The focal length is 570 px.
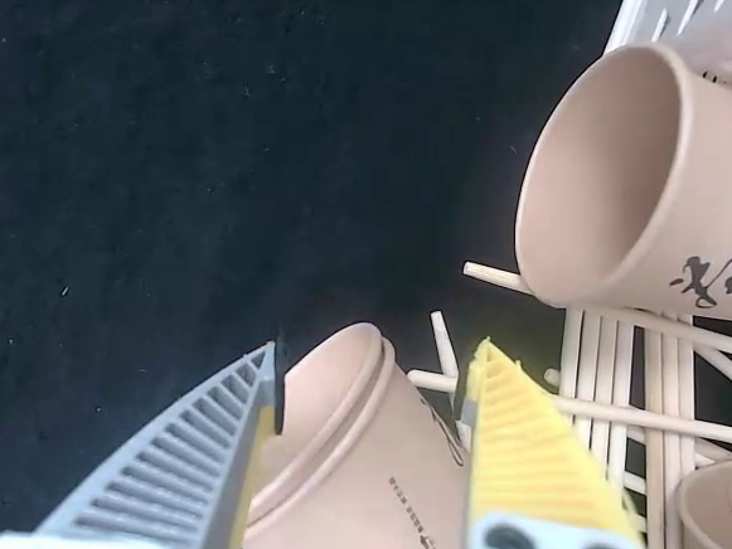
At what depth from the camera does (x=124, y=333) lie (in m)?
0.21

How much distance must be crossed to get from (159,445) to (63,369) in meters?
0.14

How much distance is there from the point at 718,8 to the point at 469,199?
0.10m

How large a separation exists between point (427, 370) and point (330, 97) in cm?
11.2

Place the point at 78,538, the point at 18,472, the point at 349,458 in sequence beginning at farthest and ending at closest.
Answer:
the point at 18,472, the point at 349,458, the point at 78,538

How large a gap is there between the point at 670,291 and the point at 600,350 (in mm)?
68

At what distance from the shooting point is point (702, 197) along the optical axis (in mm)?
140

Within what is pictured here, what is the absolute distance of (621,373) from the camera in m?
0.22

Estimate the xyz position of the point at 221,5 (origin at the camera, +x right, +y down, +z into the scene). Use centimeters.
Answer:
(-5.5, -10.3, 22.0)

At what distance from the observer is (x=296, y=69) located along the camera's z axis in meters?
0.22

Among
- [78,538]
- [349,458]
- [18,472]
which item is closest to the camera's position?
[78,538]

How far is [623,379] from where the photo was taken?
0.723ft

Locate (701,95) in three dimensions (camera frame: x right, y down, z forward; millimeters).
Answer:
(81, -44, 141)

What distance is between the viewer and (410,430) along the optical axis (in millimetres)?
160

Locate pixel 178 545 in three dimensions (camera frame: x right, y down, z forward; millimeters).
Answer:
(-25, 36, 75)

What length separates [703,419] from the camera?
8.80 inches

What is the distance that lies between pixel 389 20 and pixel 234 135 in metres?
0.07

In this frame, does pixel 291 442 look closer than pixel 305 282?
Yes

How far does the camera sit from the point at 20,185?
0.21m

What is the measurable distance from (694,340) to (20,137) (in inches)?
10.50

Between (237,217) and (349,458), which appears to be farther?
(237,217)

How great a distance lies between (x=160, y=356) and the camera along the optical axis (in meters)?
0.21
